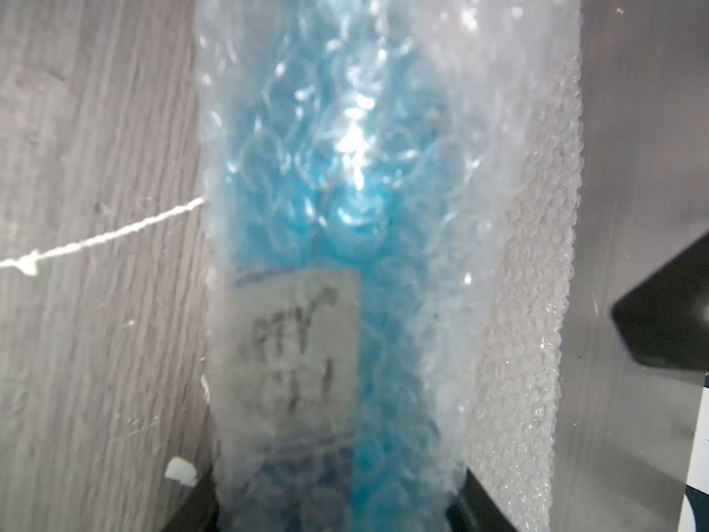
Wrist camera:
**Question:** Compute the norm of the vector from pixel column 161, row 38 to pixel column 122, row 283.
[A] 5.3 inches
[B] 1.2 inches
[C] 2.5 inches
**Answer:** [C] 2.5 inches

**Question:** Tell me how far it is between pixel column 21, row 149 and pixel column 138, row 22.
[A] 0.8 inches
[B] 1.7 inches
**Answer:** [B] 1.7 inches

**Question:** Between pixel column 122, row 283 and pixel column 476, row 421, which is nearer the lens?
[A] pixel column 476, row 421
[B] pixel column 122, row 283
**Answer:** [B] pixel column 122, row 283

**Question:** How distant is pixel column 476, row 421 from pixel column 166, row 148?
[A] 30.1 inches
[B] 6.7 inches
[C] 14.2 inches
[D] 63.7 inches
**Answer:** [B] 6.7 inches

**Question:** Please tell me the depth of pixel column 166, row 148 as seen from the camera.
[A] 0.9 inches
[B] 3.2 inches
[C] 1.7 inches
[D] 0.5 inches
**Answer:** [B] 3.2 inches

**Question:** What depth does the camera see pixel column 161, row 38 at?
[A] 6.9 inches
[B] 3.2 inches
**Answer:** [B] 3.2 inches

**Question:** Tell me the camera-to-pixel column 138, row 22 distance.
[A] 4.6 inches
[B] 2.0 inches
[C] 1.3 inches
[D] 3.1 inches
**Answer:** [D] 3.1 inches

